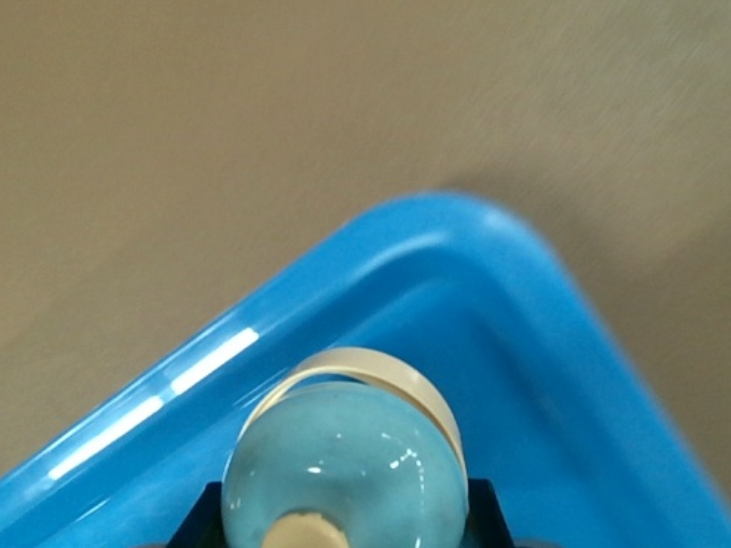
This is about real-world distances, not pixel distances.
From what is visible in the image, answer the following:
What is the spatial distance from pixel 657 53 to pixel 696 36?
0.01m

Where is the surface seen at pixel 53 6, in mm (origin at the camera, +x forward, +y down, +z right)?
(201, -91, -106)

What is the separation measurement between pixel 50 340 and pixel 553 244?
178 millimetres

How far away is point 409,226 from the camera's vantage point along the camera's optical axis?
149 millimetres

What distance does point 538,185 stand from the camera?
6.82 inches

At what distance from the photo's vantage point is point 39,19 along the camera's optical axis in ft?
0.67

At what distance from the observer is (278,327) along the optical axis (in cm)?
15.5

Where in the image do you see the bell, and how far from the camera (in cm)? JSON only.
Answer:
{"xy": [353, 508], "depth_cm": 11.6}

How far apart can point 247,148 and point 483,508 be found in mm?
131

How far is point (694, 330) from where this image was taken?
0.17 m

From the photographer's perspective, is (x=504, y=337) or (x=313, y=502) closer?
(x=313, y=502)

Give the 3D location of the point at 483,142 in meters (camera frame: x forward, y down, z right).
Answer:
(0.176, -0.040, 0.036)

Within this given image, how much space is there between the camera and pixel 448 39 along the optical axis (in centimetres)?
17.6

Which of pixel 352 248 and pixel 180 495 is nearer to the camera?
pixel 352 248

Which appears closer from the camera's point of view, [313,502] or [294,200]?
[313,502]

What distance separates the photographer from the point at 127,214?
20.0cm

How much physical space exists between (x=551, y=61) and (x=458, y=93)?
1.13 inches

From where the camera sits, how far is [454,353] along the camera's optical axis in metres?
0.18
